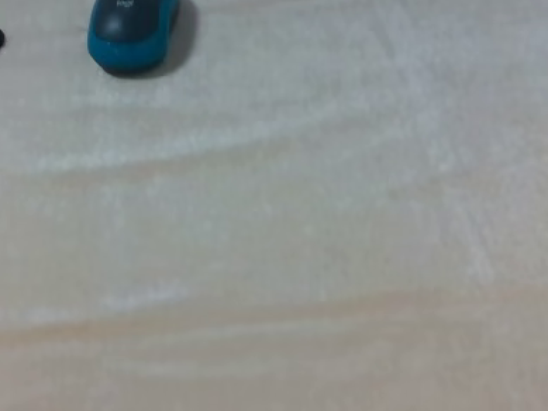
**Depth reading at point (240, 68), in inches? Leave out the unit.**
22.1

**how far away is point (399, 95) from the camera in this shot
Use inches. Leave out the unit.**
21.2

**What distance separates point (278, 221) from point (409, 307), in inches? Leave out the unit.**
3.4

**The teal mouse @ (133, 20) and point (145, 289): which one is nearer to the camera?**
point (145, 289)

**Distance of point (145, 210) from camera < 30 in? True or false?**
True.

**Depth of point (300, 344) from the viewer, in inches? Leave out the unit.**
16.5

